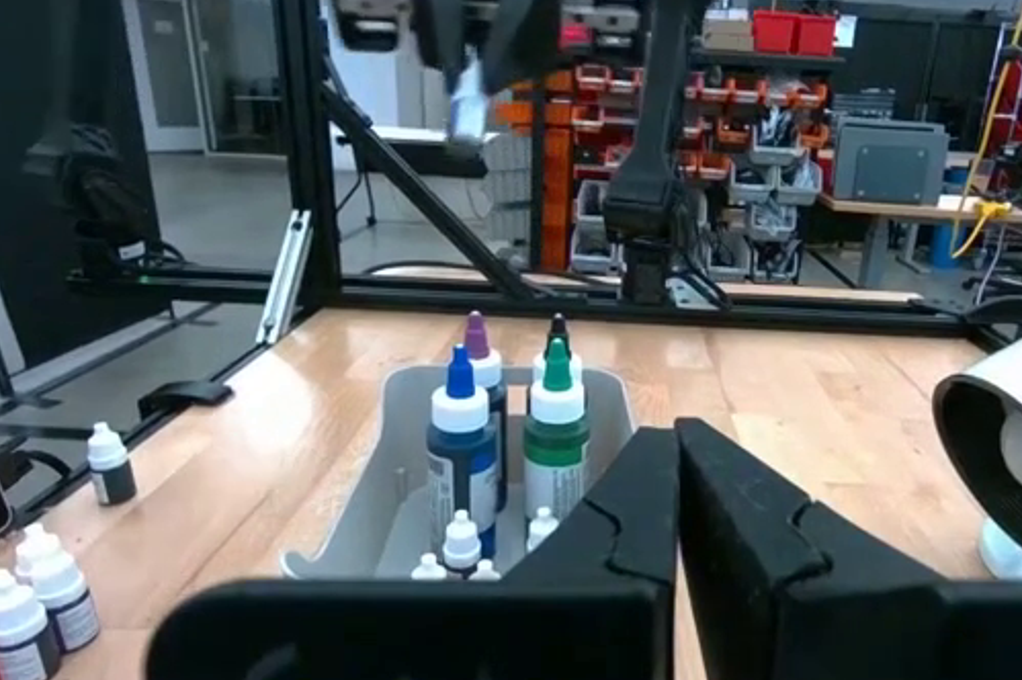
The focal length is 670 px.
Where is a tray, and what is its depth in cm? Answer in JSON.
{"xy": [375, 541], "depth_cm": 34.2}
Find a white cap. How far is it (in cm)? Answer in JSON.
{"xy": [107, 455], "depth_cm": 37.7}
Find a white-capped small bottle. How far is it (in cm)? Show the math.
Location: (62, 590)
Edges: (46, 557), (87, 642)
Apparent size = √((87 - 46)² + (642 - 557)²) = 94 px
Physical size ≈ 4.2 cm
Depth = focal length × physical size / apparent size = 670 × 4.2 / 94 = 29.9 cm
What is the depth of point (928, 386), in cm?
60.2
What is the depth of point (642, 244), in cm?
72.1
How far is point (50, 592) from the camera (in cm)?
27.6
